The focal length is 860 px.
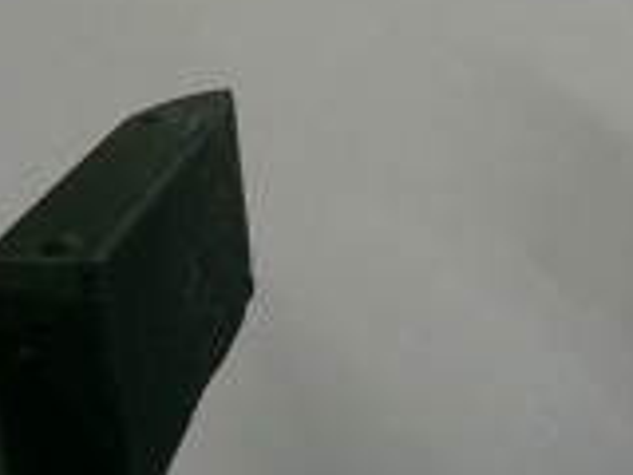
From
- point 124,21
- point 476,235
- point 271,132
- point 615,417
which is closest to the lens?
point 615,417

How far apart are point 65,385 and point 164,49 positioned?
14.4 cm

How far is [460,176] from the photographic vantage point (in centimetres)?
15.8

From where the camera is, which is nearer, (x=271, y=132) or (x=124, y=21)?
(x=271, y=132)

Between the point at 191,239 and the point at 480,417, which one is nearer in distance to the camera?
the point at 191,239

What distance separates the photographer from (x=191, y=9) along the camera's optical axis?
8.22 inches

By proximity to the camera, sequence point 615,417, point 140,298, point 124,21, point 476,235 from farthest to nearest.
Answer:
point 124,21, point 476,235, point 615,417, point 140,298

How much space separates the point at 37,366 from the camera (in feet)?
0.25

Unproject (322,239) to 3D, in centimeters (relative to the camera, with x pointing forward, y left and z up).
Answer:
(16.8, -0.2, 0.0)

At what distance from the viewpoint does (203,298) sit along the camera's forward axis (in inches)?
3.75

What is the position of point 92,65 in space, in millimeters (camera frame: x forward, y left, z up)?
(218, 53, 42)

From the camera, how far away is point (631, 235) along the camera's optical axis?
0.14 metres

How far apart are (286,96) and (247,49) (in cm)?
1.9

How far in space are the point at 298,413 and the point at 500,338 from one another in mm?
38

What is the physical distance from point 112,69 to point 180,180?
13.4cm

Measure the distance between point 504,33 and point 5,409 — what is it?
12.0 cm

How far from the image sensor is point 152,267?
8.2 centimetres

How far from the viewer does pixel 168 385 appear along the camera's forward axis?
87 mm

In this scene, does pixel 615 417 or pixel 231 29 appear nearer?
pixel 615 417

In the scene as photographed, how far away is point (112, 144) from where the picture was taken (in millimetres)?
94

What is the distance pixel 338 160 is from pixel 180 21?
0.206 ft

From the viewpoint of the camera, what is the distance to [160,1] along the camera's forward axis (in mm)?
216

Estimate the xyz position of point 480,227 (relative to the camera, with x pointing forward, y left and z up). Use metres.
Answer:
(0.152, -0.030, 0.002)
